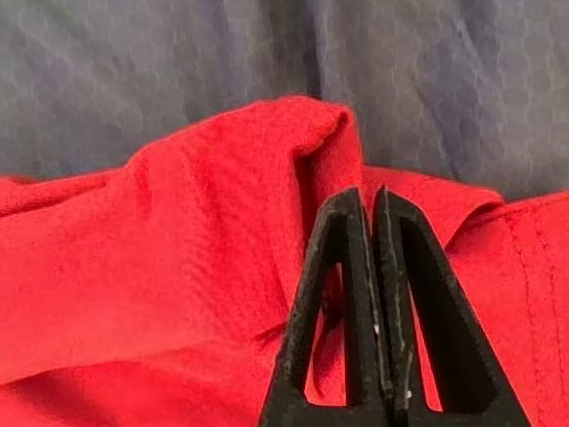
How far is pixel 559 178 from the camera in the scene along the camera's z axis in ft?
0.588

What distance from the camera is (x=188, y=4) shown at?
19.5 cm

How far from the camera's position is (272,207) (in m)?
0.150

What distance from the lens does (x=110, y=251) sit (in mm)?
167

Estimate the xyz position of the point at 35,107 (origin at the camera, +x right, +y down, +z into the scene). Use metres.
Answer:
(-0.079, -0.033, 0.207)

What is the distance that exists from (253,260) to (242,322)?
0.050 ft

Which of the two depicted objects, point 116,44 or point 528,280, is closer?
point 528,280

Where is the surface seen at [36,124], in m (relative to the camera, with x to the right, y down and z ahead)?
(-0.078, -0.028, 0.208)

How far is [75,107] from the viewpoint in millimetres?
205

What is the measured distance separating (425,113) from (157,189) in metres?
0.079

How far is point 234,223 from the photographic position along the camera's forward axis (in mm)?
156

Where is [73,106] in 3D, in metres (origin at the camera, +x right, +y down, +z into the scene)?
(-0.066, -0.033, 0.205)

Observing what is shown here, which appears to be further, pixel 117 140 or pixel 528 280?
pixel 117 140

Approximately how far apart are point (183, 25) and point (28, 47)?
51 mm

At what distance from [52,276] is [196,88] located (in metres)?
0.069

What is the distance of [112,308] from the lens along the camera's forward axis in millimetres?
167

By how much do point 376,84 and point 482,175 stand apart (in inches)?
1.58

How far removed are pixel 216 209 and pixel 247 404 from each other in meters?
0.062

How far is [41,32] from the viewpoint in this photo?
20.5 cm

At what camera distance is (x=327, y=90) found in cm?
18.5
